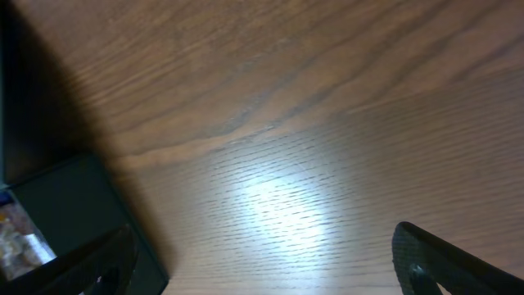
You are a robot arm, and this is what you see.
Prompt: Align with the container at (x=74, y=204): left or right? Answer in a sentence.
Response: To line up with the container at (x=74, y=204), the gripper must shift left.

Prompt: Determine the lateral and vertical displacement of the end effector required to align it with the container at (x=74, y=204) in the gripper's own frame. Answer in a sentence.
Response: To line the gripper up with the container at (x=74, y=204) in its own frame, it should move 17.2 cm left and 7.8 cm down.

